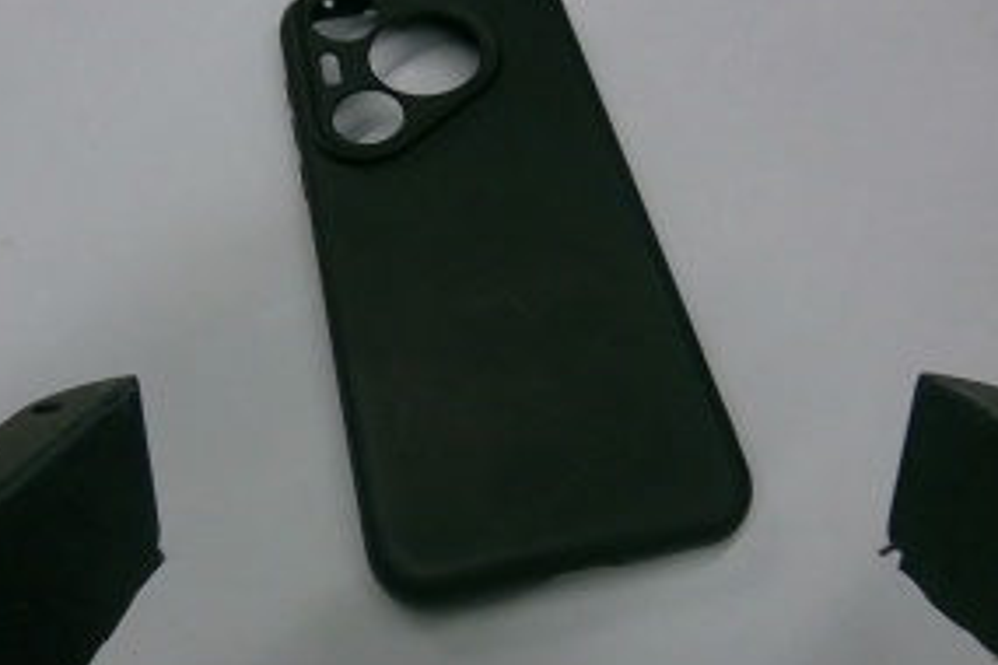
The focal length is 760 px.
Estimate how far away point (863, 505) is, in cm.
15.9
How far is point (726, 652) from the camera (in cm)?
14.6
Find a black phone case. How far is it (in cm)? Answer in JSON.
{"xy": [548, 460], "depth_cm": 15.3}
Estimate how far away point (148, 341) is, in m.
0.17
